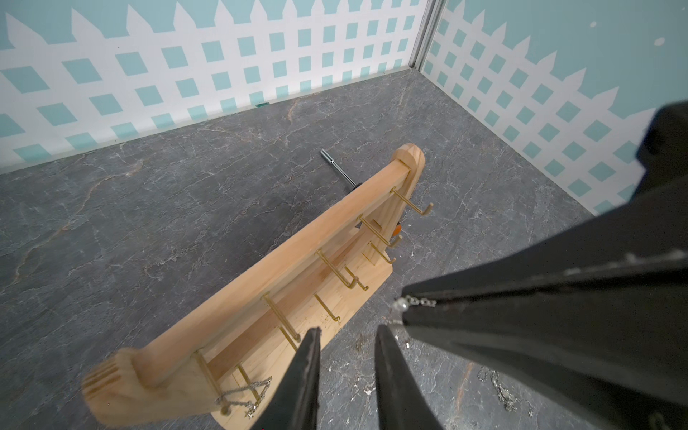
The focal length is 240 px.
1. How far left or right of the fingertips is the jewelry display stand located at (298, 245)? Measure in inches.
1.2 inches to the left to line up with the jewelry display stand located at (298, 245).
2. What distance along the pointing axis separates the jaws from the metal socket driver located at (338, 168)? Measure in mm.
Something like 353 millimetres.
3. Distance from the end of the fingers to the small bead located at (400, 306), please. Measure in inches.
1.0 inches, roughly.
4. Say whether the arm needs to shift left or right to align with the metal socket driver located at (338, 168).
Left.
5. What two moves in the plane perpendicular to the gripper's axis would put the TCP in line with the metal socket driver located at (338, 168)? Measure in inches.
The in-plane displacement from the gripper axis to the metal socket driver located at (338, 168) amounts to 0.6 inches to the left and 1.9 inches down.
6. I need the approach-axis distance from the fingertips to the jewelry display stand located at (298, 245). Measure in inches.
2.5 inches from the fingertips.
